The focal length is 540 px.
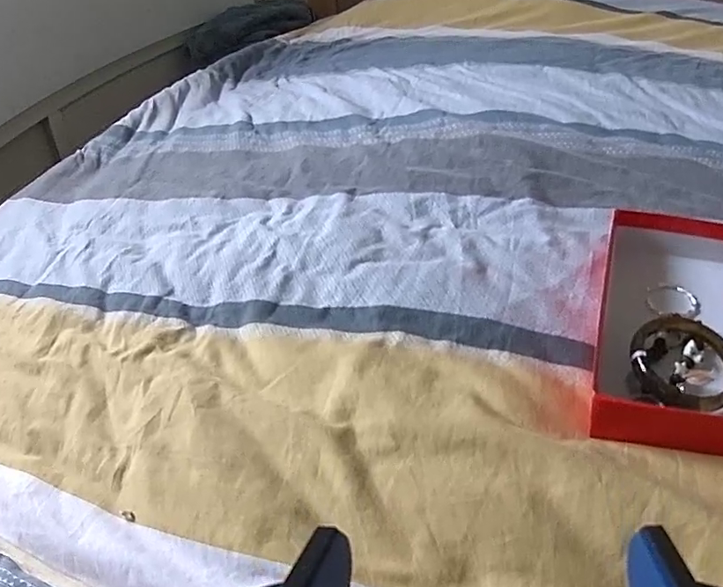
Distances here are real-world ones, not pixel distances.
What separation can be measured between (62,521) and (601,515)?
321 millimetres

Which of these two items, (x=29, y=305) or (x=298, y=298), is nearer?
(x=298, y=298)

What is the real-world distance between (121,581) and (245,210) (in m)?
0.403

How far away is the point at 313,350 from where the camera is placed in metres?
0.367

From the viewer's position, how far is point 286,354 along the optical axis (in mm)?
370

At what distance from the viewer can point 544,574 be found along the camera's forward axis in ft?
0.702

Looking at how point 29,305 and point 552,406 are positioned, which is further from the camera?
point 29,305

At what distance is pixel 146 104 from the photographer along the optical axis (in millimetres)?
1035

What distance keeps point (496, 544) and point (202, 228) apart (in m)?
0.447

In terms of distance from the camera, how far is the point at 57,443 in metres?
0.350

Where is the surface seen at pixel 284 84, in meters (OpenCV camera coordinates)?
(-0.179, -0.440, 1.075)

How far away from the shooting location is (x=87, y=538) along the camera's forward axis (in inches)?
10.80

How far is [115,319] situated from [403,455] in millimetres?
311

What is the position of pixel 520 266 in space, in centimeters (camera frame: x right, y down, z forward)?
(12.2, -2.3, 40.7)

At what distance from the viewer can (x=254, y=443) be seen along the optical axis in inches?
12.12

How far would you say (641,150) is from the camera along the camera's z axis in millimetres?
572
